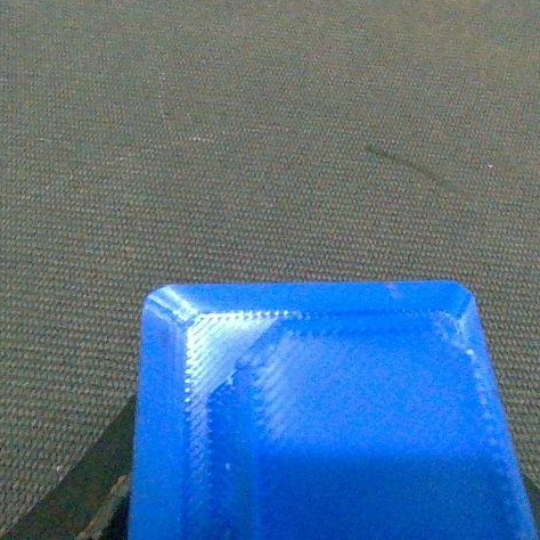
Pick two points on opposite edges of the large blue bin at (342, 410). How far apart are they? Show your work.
Physical size ≈ 4.9 cm
Edge pixels: (138, 410), (502, 410)
Size in pixels = 502 - 138 = 364 px
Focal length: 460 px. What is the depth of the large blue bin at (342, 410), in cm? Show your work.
Depth = focal length * physical size / size in pixels = 460 * 4.9 / 364 = 6.2 cm
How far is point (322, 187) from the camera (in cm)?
15.2
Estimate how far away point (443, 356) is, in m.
0.063
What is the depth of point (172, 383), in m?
0.061
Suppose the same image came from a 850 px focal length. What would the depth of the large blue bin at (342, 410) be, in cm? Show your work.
Depth = focal length * physical size / size in pixels = 850 * 4.9 / 364 = 11.4 cm
